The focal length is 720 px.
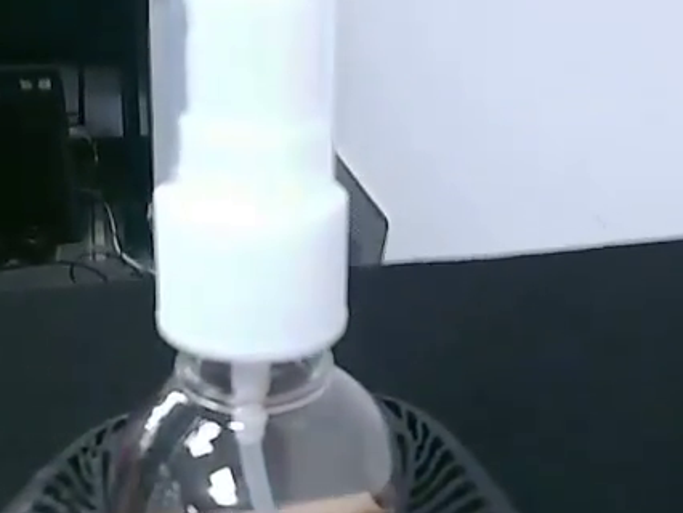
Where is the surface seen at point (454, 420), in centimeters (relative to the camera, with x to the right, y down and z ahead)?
(3.7, 5.4, 23.4)

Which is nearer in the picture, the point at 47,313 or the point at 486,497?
the point at 486,497

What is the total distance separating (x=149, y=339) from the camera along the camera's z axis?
0.26 meters

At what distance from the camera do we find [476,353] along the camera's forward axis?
260mm

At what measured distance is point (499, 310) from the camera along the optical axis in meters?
0.28

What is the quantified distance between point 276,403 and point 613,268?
0.828 feet

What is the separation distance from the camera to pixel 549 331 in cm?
27.5

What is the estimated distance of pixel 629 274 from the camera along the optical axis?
0.31 m

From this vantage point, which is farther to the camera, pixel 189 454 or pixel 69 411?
pixel 69 411

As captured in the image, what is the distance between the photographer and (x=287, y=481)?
0.10 metres

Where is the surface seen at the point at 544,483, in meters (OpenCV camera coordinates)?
(0.061, 0.069, 0.217)

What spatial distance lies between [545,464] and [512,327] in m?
0.06

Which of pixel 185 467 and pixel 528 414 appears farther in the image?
pixel 528 414

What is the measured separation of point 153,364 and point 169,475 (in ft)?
0.52

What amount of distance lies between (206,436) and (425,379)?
16.0 centimetres

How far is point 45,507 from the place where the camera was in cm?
9.4

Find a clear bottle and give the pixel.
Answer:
(252, 451)

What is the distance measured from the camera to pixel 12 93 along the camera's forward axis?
1.41 metres
